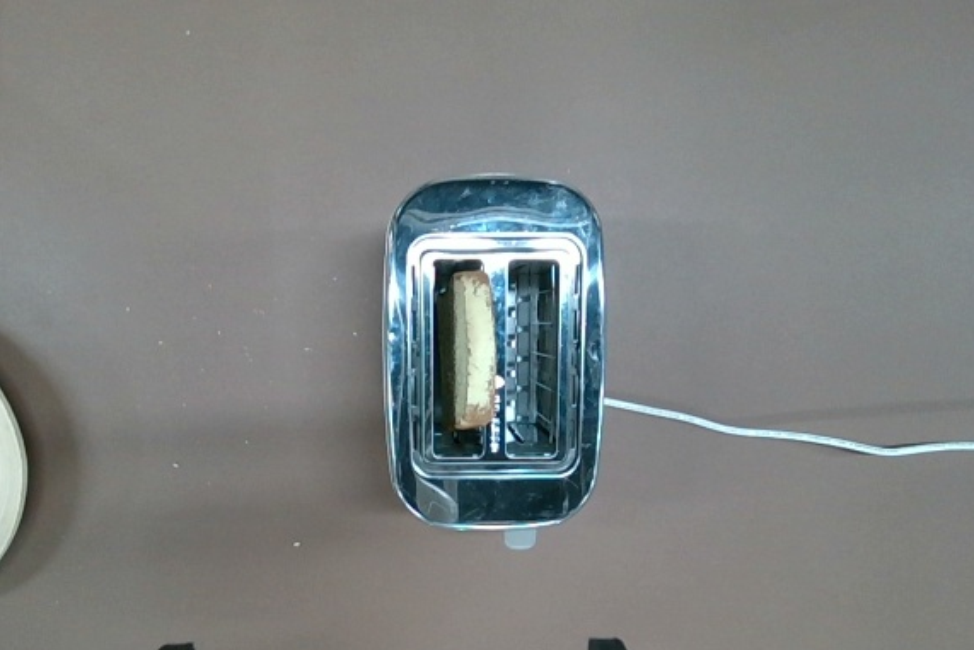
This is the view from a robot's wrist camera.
Operator: Given a maximum jaw aperture of 8 in, is the toaster too wide to be grasped between the jaws? Write 1 for yes and 0 for no.
Robot: 0
Operator: Using the wrist camera's axes, express the position of the toaster at column 493, row 224 relative to the bread at column 473, row 352 as left/right, up/down and forward/back distances. Give it in inches.
Robot: Right: 0.6 in, up: 3.5 in and forward: 1.2 in.
